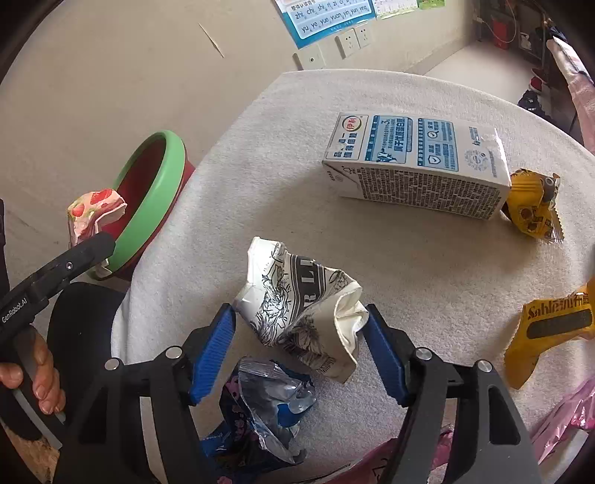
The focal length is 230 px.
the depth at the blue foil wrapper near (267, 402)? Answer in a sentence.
The blue foil wrapper near (267, 402) has a depth from the camera of 3.7 in.
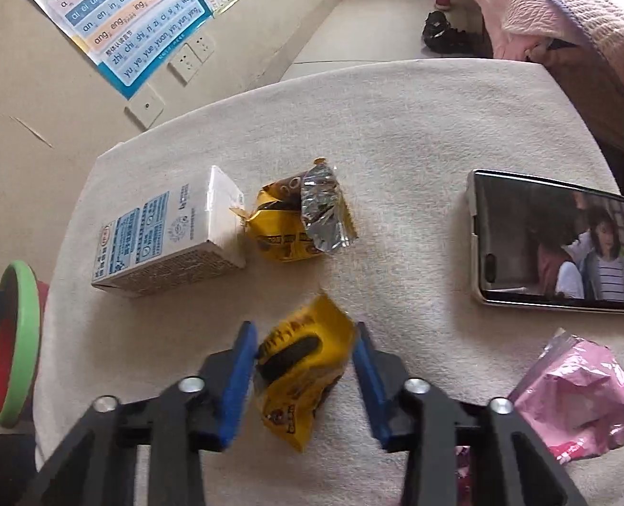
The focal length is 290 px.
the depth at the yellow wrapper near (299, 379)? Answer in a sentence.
The yellow wrapper near (299, 379) has a depth from the camera of 3.9 in.
